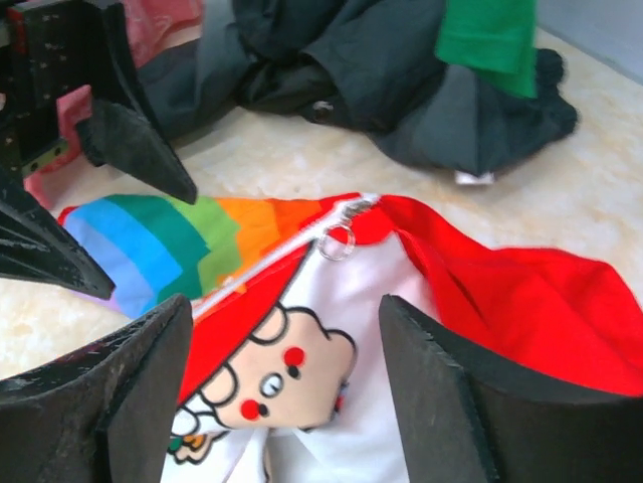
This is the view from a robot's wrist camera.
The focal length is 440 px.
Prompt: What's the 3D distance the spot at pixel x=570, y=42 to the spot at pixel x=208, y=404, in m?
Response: ~0.570 meters

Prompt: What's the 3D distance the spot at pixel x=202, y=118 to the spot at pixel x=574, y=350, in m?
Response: ~0.416 meters

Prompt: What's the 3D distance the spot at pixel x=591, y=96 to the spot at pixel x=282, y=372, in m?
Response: ~0.445 meters

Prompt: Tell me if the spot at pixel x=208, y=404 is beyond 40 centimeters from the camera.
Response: Nope

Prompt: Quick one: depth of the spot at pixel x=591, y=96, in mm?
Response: ~468 millimeters

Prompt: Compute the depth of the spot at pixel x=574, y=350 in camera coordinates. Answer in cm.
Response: ~28.7 centimeters

